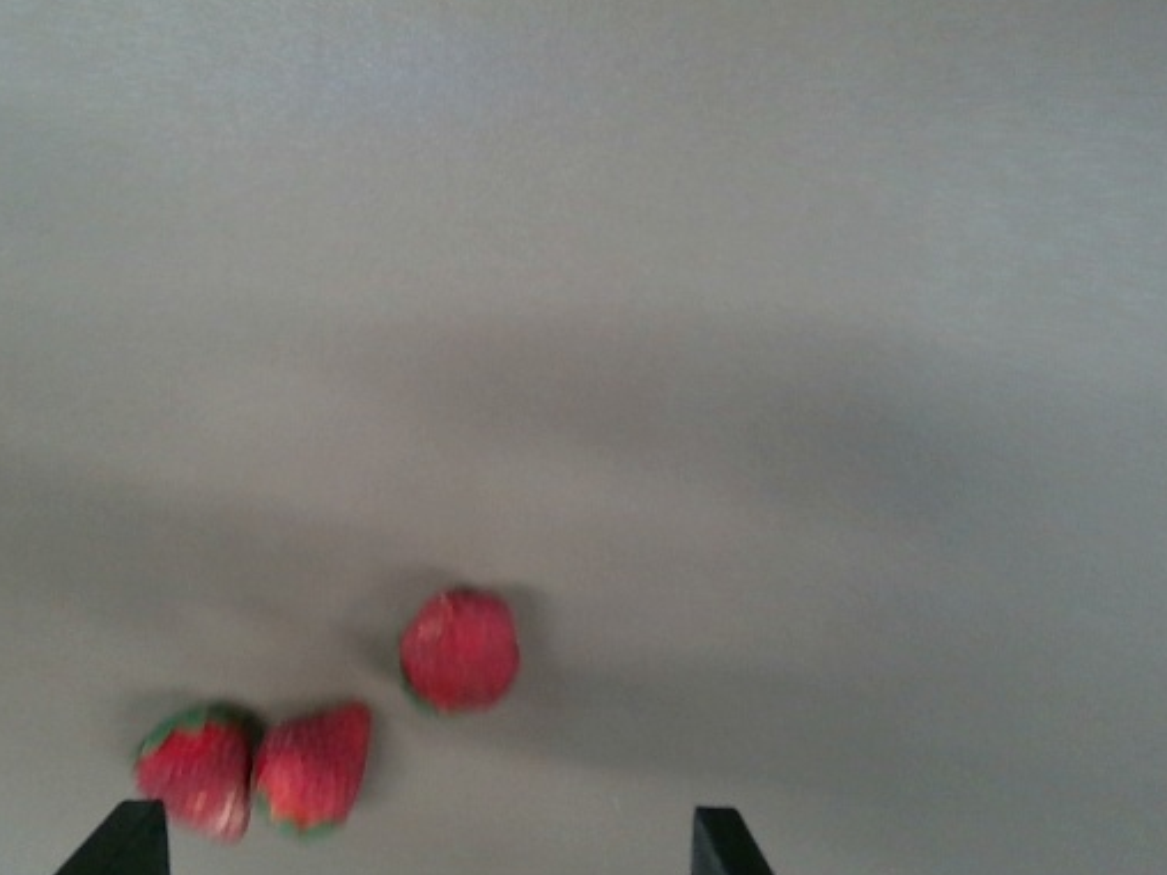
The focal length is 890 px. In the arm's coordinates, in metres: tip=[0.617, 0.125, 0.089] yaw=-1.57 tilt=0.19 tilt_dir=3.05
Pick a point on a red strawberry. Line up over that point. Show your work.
Red strawberry: pixel (458, 646)
Where the gripper would land: (456, 656)
Error right in the picture ~ 0.000 m
Error up in the picture ~ 0.002 m
Picture right, in the arm's axes = (cos(yaw), sin(yaw)) = (cos(-1.57), sin(-1.57)) = (0.001, -1.000)
Picture up, in the arm's axes = (-sin(yaw), cos(yaw)) = (1.000, 0.001)
Move = error right * picture right + error up * picture up = 0.000 * (0.001, -1.000) + 0.002 * (1.000, 0.001) = (0.002, 0.000) m
Target = tip + move = (0.617, 0.125) + (0.002, 0.000) = (0.619, 0.125) m
Distance to move = sqrt(0.002**2 + 0.000**2) = 0.002 m
Lined up already (within 0.02 m)? 0.002 < 0.02, so yes
